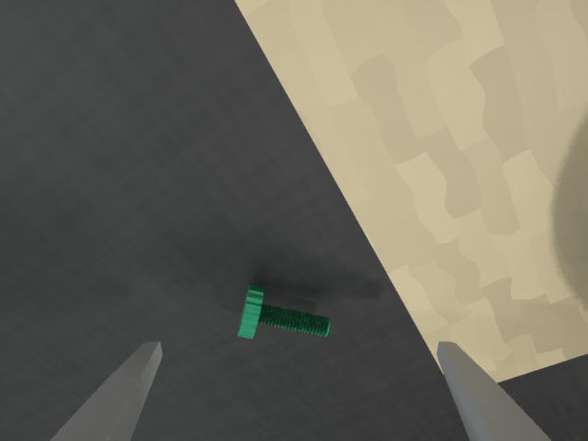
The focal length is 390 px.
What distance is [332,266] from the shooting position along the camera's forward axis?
14.7 cm

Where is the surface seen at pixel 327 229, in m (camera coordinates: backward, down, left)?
(-0.139, 0.003, -0.012)

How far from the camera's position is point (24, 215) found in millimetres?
139

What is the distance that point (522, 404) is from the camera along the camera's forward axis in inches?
7.14

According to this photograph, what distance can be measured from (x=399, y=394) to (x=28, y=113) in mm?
183

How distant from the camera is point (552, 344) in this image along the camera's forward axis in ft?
0.533

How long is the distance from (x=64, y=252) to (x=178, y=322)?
0.051 metres

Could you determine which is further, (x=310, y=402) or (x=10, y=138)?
(x=310, y=402)

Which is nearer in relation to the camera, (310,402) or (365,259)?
(365,259)

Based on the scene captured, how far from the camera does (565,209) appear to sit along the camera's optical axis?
133 mm

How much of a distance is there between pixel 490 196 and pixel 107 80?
0.127 metres

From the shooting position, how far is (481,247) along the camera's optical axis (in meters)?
0.141

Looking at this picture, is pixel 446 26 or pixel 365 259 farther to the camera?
pixel 365 259

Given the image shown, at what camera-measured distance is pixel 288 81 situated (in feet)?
0.378

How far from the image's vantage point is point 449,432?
19.2 centimetres

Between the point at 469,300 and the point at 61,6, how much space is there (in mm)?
167

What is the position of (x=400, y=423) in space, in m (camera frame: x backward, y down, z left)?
(-0.190, 0.098, -0.052)
